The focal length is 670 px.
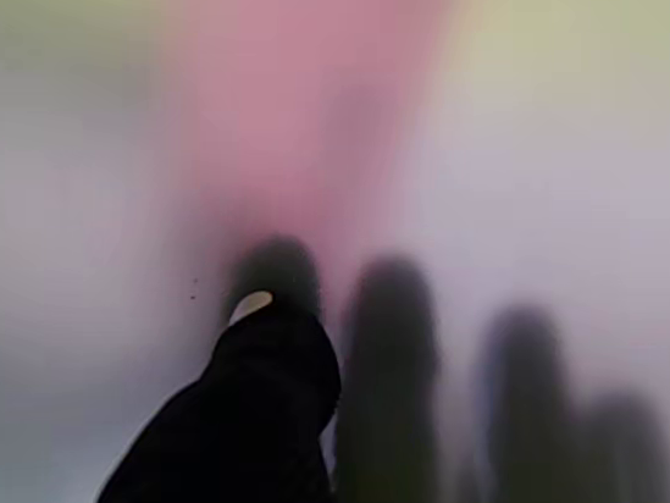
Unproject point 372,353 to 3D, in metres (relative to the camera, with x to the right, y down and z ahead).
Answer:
(0.008, 0.022, 0.144)

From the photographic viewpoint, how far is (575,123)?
0.138 m

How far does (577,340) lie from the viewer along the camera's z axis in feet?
0.465

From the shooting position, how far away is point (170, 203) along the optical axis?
5.61 inches

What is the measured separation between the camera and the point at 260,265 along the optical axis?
0.474 ft

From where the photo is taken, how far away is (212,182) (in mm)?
141

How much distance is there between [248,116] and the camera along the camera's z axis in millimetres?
138

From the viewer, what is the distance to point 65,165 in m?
0.140

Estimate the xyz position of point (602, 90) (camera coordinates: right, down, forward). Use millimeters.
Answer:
(55, -33, 137)

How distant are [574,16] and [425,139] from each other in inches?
1.48

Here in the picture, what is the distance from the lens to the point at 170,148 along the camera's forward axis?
0.458 ft

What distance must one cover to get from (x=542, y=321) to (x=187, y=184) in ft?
0.265

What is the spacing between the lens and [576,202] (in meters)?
0.141

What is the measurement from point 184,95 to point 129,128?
0.013 meters

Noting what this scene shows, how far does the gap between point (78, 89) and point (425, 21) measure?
69 mm

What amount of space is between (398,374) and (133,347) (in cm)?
5.8

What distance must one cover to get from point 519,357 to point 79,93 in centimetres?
10.5

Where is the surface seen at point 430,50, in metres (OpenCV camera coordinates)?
(0.019, -0.040, 0.135)
